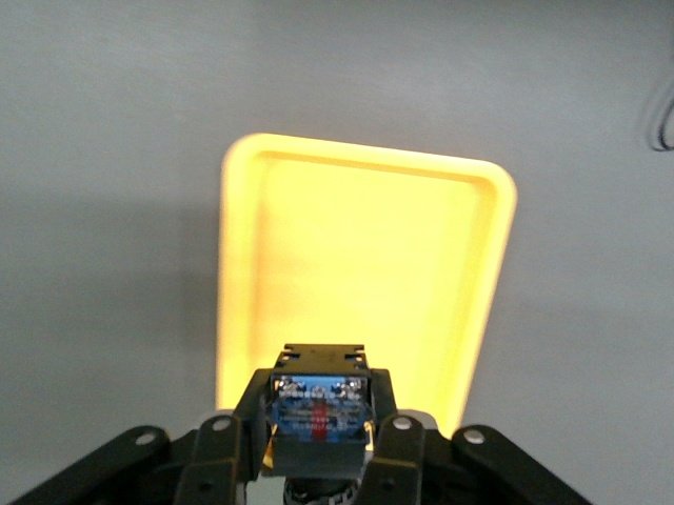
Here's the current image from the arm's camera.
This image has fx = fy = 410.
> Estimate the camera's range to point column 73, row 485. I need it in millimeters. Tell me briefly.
The camera sees point column 73, row 485 at a depth of 92 mm.
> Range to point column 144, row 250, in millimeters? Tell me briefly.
From the lens, point column 144, row 250 is about 415 mm away.
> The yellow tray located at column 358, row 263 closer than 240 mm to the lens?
no
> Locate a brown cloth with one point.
I can't see the brown cloth here.
